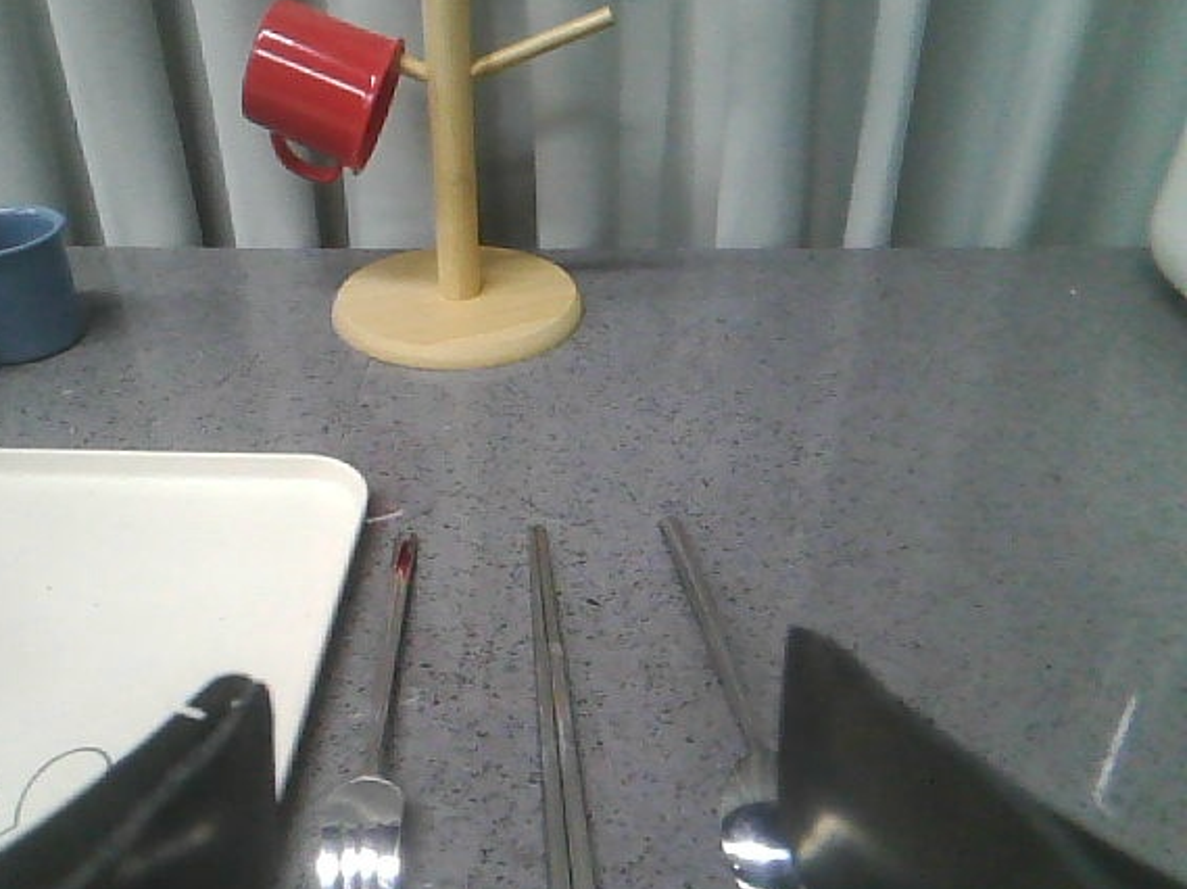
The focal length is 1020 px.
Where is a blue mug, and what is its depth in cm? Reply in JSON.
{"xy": [3, 295], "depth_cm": 54.9}
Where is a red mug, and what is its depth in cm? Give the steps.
Pixel: (322, 76)
Edges: (247, 69), (383, 120)
Span in the image = √((383 - 247)² + (120 - 69)²) = 145 px
Physical span ≈ 7.2 cm
Distance = focal length · physical span / span in the image = 1020 · 7.2 / 145 = 50.6 cm
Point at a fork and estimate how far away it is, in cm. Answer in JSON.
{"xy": [359, 865], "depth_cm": 30.5}
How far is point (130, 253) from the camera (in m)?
0.703
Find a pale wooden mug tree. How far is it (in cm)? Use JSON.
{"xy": [466, 305], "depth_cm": 60.0}
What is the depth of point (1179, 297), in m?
0.612
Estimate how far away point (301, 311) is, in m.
0.625
